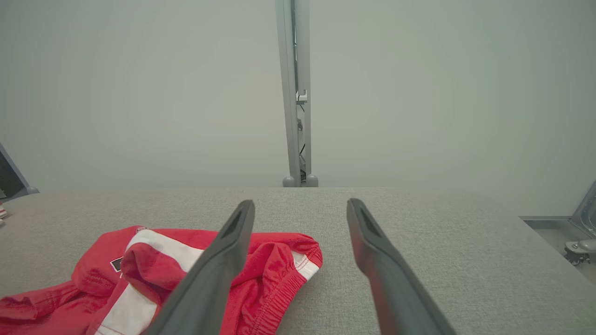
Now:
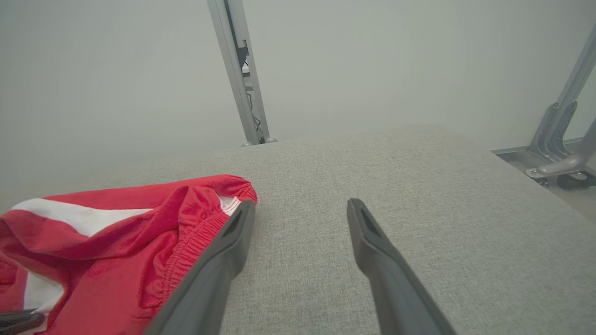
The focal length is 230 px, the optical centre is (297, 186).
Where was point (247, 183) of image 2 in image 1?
[316, 244]
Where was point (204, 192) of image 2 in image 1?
[283, 249]
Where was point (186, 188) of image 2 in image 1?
[272, 245]
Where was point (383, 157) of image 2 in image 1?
[431, 226]
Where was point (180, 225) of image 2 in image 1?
[265, 279]
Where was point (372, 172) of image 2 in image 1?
[421, 241]
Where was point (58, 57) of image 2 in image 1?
[142, 83]
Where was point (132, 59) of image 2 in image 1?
[204, 93]
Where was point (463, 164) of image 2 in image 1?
[509, 246]
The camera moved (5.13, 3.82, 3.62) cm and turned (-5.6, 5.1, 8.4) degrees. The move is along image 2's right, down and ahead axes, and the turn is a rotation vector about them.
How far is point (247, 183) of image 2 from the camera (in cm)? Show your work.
In image 1: (316, 244)
Lens distortion: small
Corrected for the turn = (316, 244) rotated by (5.6, -5.1, -8.4) degrees = (302, 219)
Shift in x = 302 − 247 = 55 px
Pixels from centre = 302 − 297 = 5 px
Depth = (focal length × move right − pixels from centre × move ahead) ÷ shift = (230 × 5.13 − 5 × 3.62) ÷ 55 = (1179.9 − 18.1) ÷ 55 = 1161.8 ÷ 55 = 21.1 cm
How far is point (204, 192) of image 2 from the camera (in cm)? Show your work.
In image 1: (283, 249)
Lens distortion: small
Corrected for the turn = (283, 249) rotated by (5.6, -5.1, -8.4) degrees = (271, 229)
Shift in x = 271 − 204 = 67 px
Pixels from centre = 271 − 297 = -26 px
Depth = (focal length × move right − pixels from centre × move ahead) ÷ shift = (230 × 5.13 − (-26) × 3.62) ÷ 67 = (1179.9 − (-94.12)) ÷ 67 = 1274.02 ÷ 67 = 19.0 cm
